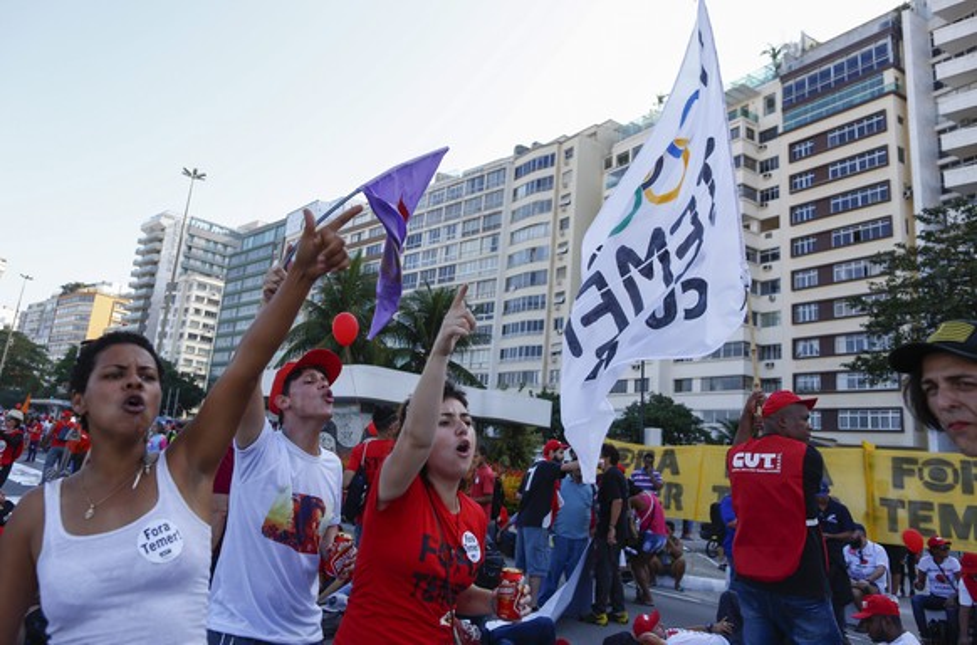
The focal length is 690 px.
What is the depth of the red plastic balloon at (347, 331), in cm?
712.9
